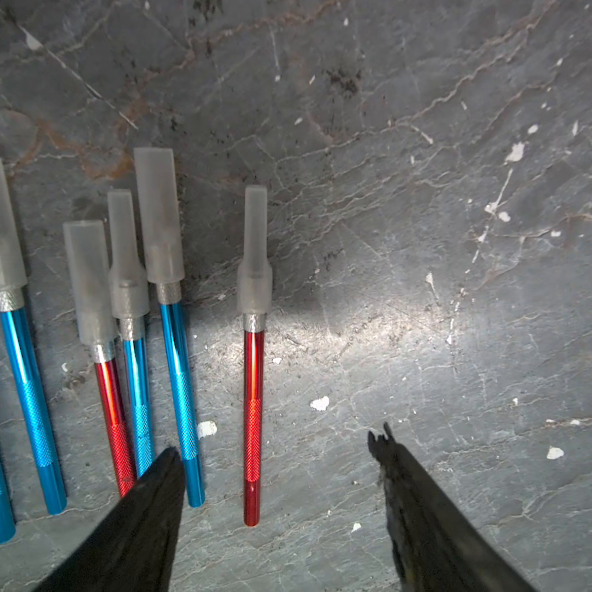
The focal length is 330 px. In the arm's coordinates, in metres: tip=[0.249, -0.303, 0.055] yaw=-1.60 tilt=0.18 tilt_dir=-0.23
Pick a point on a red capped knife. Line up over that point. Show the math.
Red capped knife: at (253, 409)
Spot straight below the gripper: (279, 382)
Gap right in the image ≈ -0.011 m
Gap up in the image ≈ -0.007 m
Image right, in the arm's axes = (cos(yaw), sin(yaw)) = (cos(-1.60), sin(-1.60)) = (-0.029, -1.000)
Image up, in the arm's axes = (-sin(yaw), cos(yaw)) = (1.000, -0.029)
Move = gap right × image right + gap up × image up = -0.011 × (-0.029, -1.000) + (-0.007) × (1.000, -0.029) = (-0.007, 0.011) m
New position = tip + move = (0.249, -0.303) + (-0.007, 0.011) = (0.242, -0.292) m
Distance to move = √((-0.007)² + 0.011²) = 0.013 m
Lined up before moving (within 0.02 m)? 0.013 < 0.02, so yes
